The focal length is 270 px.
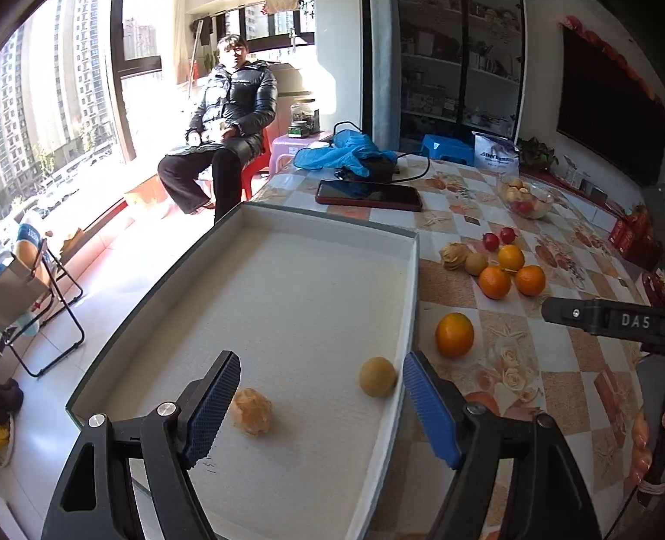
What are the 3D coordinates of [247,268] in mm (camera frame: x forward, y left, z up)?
(260, 85, 2)

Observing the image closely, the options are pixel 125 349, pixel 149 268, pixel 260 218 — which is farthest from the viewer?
pixel 149 268

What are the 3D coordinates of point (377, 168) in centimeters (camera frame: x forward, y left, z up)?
(42.8, -7.7, 17.4)

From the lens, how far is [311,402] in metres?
0.162

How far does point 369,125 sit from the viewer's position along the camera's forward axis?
1394 mm

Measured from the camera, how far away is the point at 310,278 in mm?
254

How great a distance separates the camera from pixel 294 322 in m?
0.213

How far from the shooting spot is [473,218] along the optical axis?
366 mm

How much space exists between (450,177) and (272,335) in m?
0.484

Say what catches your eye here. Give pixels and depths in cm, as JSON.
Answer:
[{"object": "shallow white-lined tray", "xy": [224, 319], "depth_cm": 21.0}]

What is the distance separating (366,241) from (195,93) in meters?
1.996

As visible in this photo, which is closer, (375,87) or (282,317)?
(282,317)

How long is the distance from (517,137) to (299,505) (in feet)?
7.192

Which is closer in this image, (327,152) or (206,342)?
(206,342)

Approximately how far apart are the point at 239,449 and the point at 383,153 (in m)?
0.503

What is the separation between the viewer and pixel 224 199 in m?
1.167

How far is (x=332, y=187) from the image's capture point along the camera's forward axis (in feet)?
1.332

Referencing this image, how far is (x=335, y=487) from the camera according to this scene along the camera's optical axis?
4.64 inches
